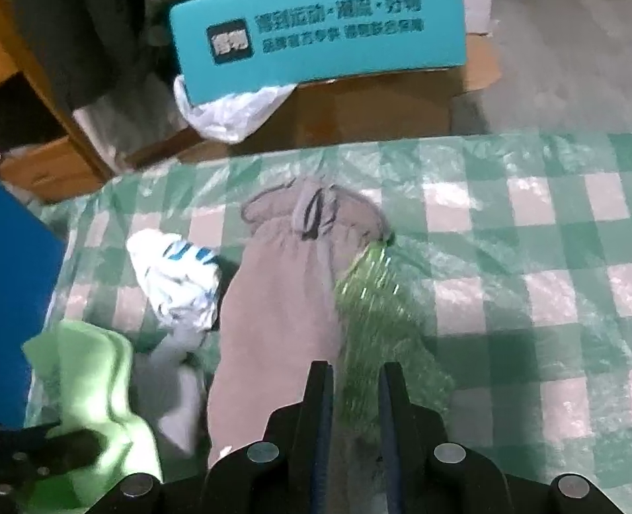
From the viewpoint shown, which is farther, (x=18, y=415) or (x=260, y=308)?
(x=18, y=415)

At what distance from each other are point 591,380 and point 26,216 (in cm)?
45.0

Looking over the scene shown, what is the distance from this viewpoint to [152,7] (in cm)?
40.2

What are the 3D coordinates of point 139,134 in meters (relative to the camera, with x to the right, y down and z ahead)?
(-0.379, -0.260, 0.784)

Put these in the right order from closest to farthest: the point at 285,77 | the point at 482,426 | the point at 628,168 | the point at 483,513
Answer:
the point at 483,513 < the point at 482,426 < the point at 628,168 < the point at 285,77

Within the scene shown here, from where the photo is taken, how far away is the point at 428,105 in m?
0.52

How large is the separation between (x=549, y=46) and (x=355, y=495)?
3.932 ft

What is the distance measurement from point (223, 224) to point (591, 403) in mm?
280

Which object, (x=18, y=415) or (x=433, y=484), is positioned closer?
(x=433, y=484)

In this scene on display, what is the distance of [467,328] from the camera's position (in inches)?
9.09

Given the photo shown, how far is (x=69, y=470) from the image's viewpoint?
150 millimetres

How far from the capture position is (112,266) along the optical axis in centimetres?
30.7

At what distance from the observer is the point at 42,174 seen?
0.88 m

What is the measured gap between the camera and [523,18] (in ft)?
3.25

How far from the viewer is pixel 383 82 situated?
47.2cm

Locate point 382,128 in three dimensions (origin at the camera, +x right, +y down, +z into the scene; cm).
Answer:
(9.1, -18.1, 54.8)

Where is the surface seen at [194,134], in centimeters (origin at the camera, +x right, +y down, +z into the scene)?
(-24.0, -23.9, 75.4)

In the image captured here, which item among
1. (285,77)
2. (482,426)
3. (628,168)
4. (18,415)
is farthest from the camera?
(285,77)

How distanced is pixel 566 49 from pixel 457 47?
781 mm

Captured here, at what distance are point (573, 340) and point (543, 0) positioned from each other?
1.40 meters

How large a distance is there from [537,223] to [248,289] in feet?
0.62

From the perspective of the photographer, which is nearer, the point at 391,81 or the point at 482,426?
the point at 482,426

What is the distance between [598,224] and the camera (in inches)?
9.01
